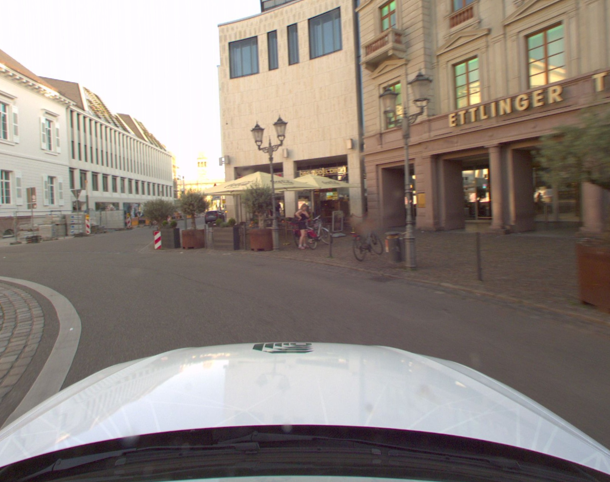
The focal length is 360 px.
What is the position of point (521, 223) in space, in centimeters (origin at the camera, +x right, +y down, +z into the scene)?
(805, -72, 1419)

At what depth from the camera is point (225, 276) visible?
8.03 m

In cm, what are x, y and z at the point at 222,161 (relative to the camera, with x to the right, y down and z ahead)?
(-583, -553, 2450)

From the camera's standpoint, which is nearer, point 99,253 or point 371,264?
point 371,264

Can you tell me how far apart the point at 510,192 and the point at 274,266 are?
9900 millimetres

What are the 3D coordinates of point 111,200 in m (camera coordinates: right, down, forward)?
(-25.15, -5.11, 44.64)

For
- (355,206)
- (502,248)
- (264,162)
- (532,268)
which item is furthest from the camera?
(264,162)

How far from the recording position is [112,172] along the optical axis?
4481 centimetres

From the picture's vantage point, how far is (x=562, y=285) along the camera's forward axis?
6464mm

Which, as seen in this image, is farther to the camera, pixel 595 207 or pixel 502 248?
pixel 595 207

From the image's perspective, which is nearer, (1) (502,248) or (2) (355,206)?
(1) (502,248)

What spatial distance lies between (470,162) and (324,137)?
7.99m

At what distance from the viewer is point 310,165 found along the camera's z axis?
25365 mm

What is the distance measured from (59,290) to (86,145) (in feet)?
130

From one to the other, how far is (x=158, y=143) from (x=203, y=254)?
63259 mm

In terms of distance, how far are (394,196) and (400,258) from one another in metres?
11.3

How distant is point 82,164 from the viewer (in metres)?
37.7

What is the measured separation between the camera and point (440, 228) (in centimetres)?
1597

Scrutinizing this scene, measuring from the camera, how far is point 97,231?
2915cm

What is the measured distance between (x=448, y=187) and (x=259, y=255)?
955 cm

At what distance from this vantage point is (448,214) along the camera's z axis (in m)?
16.5

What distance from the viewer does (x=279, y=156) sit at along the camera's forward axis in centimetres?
2273

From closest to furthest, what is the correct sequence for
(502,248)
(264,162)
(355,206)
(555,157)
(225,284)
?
(555,157)
(225,284)
(502,248)
(355,206)
(264,162)
